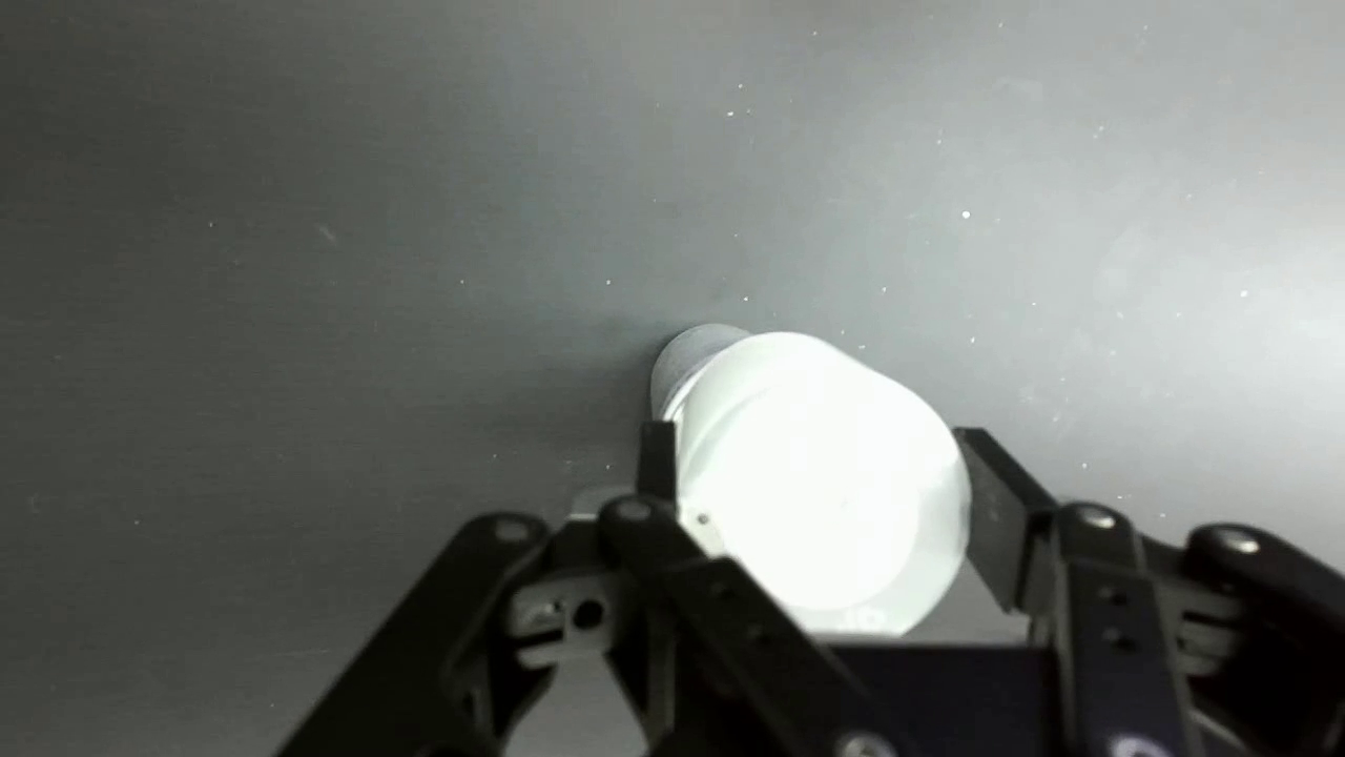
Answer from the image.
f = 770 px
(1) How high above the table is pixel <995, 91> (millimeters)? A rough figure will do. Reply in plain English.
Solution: It's 0 mm up.
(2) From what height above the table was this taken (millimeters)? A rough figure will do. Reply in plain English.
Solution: The camera is at 370 mm.
